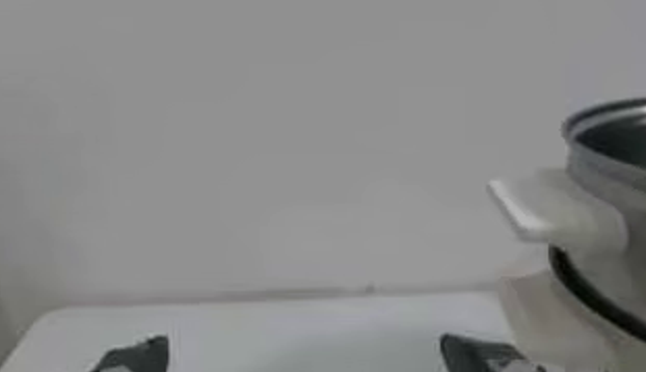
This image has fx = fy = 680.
i need the depth for the point at <244, 61>
Use centimetres. Round it. Just the number.
=> 64
How far apart are the point at <113, 316> and the point at <144, 252> in real space, point to point (centimetres)? Round it. Just the number.
=> 7
dist the point at <472, 107> to the point at <337, 198> (centimetres)? Round it. Just the number.
=> 16
